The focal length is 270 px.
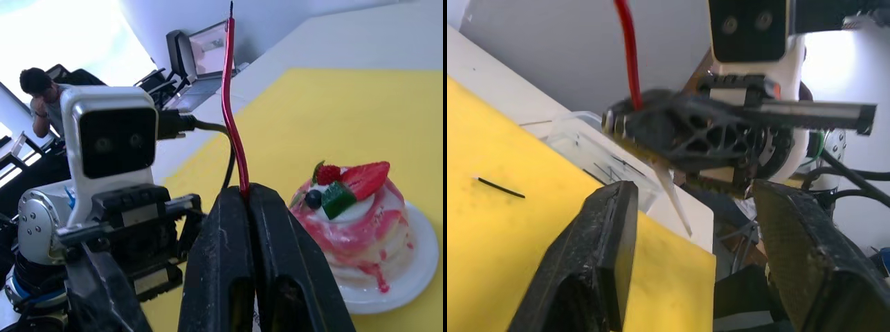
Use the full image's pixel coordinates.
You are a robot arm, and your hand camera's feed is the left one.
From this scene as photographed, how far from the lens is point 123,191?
150 millimetres

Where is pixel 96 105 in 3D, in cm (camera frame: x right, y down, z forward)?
(-6.2, -3.0, 13.3)

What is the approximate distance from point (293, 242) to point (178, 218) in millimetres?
104

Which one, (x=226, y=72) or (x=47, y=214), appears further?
(x=47, y=214)

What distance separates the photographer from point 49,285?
0.248m

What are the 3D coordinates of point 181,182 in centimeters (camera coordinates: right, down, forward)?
(-7.2, 3.0, 47.3)

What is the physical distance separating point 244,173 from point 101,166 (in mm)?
94

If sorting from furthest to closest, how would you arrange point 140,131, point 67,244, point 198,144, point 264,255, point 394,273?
point 198,144 → point 394,273 → point 140,131 → point 67,244 → point 264,255

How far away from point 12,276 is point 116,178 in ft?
0.620

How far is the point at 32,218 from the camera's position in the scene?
223mm

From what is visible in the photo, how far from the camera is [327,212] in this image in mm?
197

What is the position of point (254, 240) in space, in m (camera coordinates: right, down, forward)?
(0.009, 0.020, 0.072)

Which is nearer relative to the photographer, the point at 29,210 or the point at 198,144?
the point at 29,210

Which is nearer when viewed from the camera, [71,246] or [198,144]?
[71,246]

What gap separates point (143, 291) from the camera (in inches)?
5.65

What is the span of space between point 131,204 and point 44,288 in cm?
18.4

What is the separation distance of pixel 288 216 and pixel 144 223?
95 millimetres

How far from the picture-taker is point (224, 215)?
74 millimetres

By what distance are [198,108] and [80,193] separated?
0.609 m

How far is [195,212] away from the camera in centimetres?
16.5

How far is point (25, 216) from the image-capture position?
0.228 m

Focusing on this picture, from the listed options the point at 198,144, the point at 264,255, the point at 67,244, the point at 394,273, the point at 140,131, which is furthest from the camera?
the point at 198,144

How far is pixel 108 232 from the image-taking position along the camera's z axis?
0.438 ft
